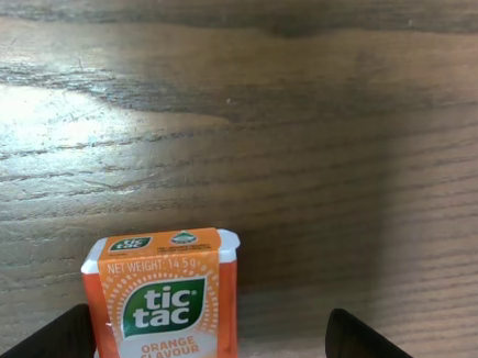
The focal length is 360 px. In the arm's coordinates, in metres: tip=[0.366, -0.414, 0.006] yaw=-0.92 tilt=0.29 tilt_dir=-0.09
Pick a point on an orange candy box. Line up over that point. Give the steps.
Orange candy box: at (165, 320)
Spot straight below the gripper: (204, 330)
Error right in the image ≈ -0.011 m
Error up in the image ≈ 0.009 m
Image right, in the arm's axes = (cos(yaw), sin(yaw)) = (cos(-0.92), sin(-0.92)) = (0.606, -0.796)
Image up, in the arm's axes = (-sin(yaw), cos(yaw)) = (0.796, 0.606)
Move = error right × image right + error up × image up = -0.011 × (0.606, -0.796) + 0.009 × (0.796, 0.606) = (0.000, 0.014) m
Target = tip + move = (0.366, -0.414) + (0.000, 0.014) = (0.366, -0.400) m
Distance to move = √(0.000² + 0.014²) = 0.014 m
Lined up to begin with (within 0.02 m)? 0.014 < 0.02, so yes
